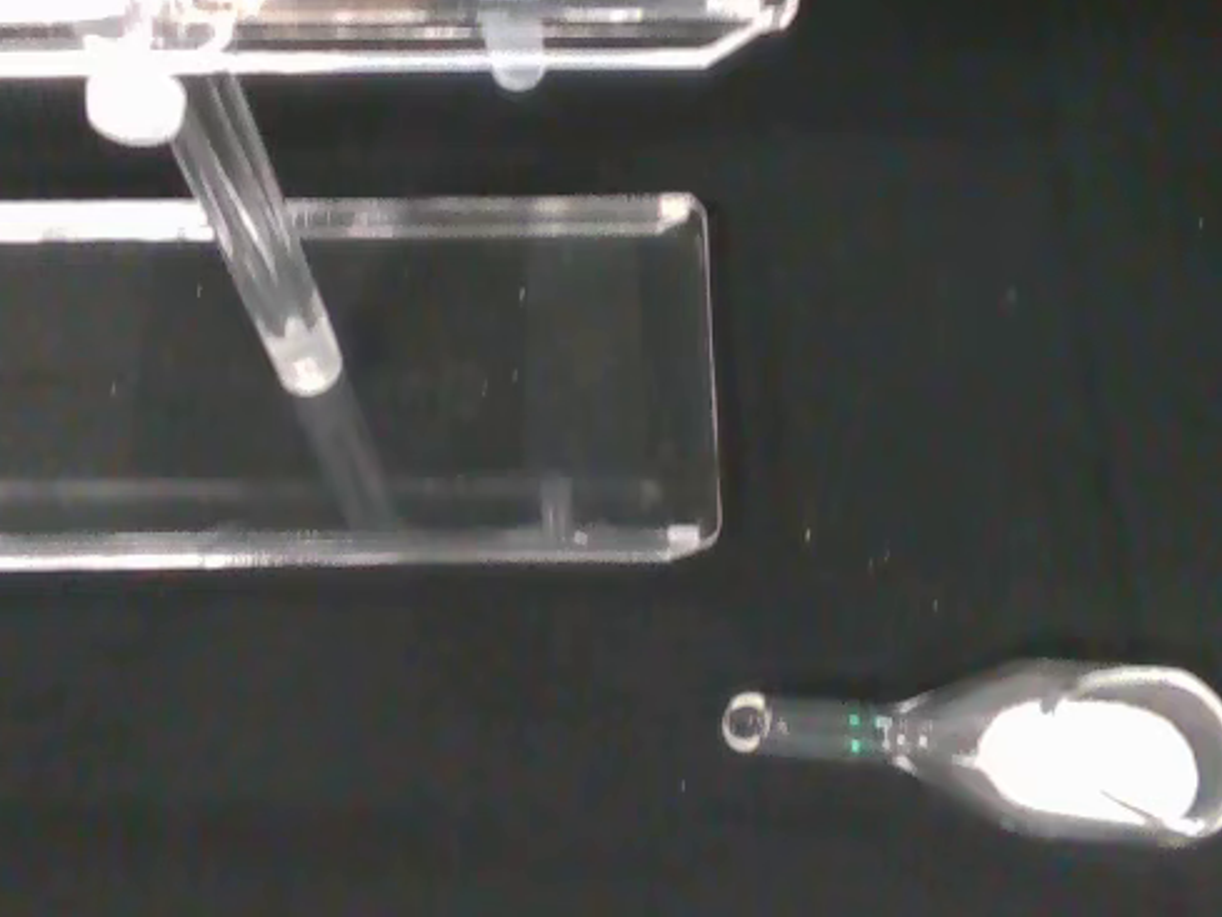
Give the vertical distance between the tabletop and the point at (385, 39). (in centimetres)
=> 18.2cm
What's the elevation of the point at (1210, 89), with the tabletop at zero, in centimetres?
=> 0.0cm
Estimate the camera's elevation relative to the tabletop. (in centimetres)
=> 34.2cm
